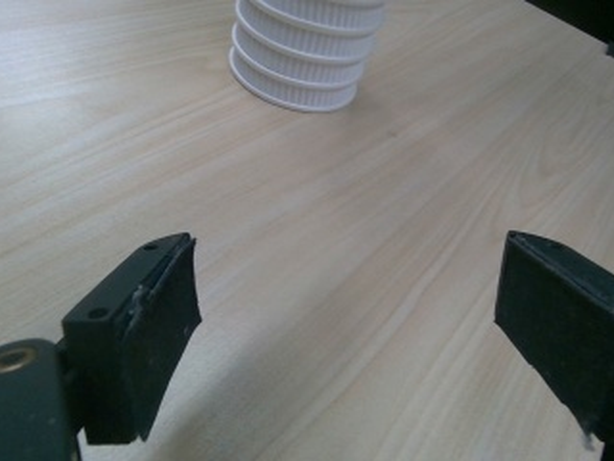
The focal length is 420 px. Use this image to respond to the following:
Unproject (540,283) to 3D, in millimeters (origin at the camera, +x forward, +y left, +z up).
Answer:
(77, -43, -10)

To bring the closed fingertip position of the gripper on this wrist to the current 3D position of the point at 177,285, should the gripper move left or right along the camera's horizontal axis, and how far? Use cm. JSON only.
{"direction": "left", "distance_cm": 3.7}

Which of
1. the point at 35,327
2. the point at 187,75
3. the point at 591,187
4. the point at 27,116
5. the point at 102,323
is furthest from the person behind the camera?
the point at 591,187

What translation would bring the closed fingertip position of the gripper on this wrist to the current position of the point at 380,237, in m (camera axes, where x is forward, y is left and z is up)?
(0.073, -0.023, 0.005)

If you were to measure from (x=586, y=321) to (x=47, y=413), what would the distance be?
8.0 centimetres

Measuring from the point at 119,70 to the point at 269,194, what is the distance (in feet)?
0.36

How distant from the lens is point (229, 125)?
0.21 m

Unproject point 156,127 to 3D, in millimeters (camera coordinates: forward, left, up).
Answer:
(195, 71, 48)

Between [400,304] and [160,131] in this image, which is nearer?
[400,304]

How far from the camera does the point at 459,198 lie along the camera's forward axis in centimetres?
21.8

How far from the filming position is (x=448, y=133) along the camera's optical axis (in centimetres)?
25.6

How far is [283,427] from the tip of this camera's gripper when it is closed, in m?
0.06

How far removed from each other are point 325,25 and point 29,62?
14.5 cm

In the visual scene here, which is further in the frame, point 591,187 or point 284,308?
point 591,187

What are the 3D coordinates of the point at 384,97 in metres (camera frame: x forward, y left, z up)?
(0.265, -0.050, 0.085)

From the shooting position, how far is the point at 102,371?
2.61 inches

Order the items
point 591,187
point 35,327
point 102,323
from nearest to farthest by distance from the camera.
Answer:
point 102,323 < point 35,327 < point 591,187

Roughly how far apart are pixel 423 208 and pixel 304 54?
0.10 metres

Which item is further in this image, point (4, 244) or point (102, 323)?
point (4, 244)

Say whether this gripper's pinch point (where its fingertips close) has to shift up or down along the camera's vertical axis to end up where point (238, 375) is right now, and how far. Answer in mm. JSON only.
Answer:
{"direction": "down", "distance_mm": 39}

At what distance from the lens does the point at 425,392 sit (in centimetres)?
14.5

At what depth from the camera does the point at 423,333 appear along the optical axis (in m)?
0.16

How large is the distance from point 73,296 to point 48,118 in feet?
0.30

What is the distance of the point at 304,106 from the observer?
0.23m

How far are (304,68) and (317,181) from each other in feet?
0.20

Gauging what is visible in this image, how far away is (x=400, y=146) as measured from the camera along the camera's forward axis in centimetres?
23.4

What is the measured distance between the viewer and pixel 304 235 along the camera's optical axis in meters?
0.18
